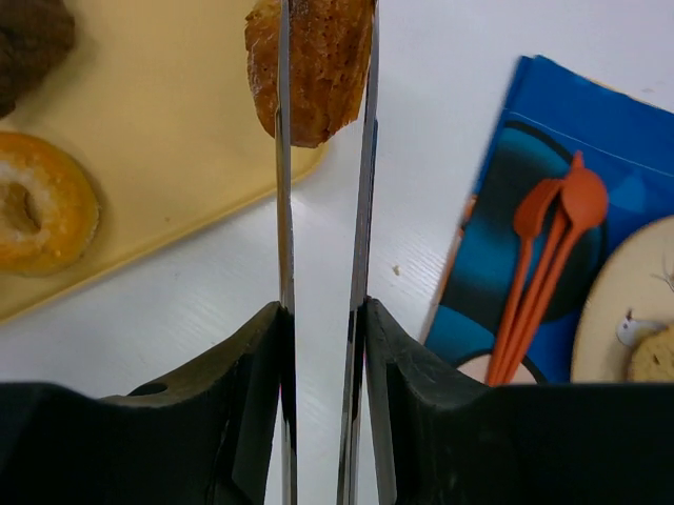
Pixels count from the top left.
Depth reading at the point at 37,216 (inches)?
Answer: 11.0 inches
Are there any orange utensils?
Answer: Yes, some orange utensils are lying on a blue patterned item on the right.
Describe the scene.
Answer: A gripper holds a browned piece of food, possibly bread, above a white surface. On the left is a yellowish tray or board with a ring-shaped baked item and a darker brown item. On the right are orange utensils on a blue patterned item, next to a pale round plate with some food on it.
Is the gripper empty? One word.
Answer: No
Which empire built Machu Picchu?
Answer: Machu Picchu was built by the Inca Empire.
